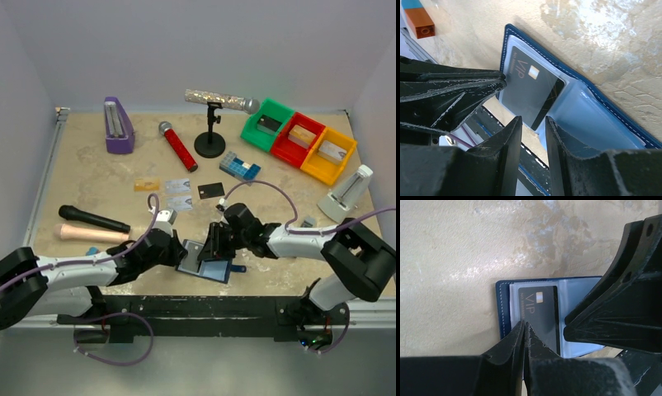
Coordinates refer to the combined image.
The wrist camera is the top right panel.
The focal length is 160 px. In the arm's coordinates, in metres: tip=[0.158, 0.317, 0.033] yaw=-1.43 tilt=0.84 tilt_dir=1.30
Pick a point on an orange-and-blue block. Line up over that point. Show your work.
Orange-and-blue block: pixel (418, 18)
Going straight down, the gripper lands at: (541, 114)
Error right in the picture ≈ -0.279 m
Error up in the picture ≈ 0.065 m
Picture right, in the arm's axes = (cos(yaw), sin(yaw)) = (cos(-1.43), sin(-1.43)) = (0.140, -0.990)
Picture up, in the arm's axes = (-sin(yaw), cos(yaw)) = (0.990, 0.140)
Move = error right · picture right + error up · picture up = -0.279 · (0.140, -0.990) + 0.065 · (0.990, 0.140) = (0.025, 0.285) m
New position = tip + move = (0.158, 0.317) + (0.025, 0.285) = (0.183, 0.602) m
Distance to move = √(0.025² + 0.285²) = 0.286 m
Already lined up (within 0.02 m)? 0.286 ≥ 0.02, so no
